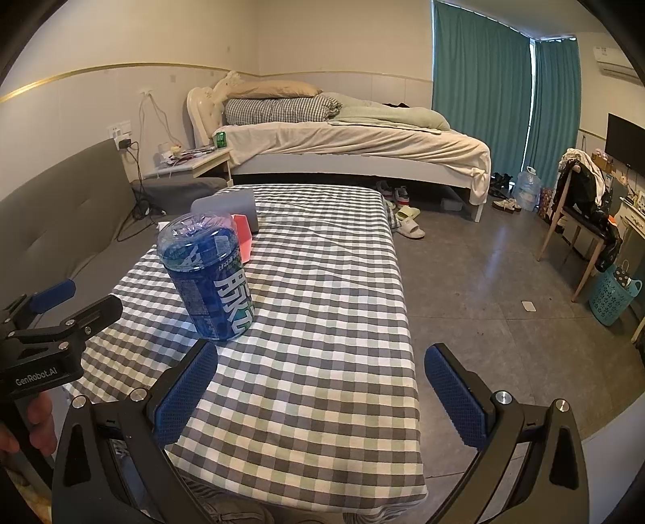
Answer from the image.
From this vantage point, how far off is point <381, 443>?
Approximately 14 centimeters

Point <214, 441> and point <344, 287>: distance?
Approximately 21 centimeters

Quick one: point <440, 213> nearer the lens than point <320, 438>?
No

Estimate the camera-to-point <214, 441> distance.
Approximately 14 centimeters

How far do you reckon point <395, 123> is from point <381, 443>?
Approximately 203 centimeters

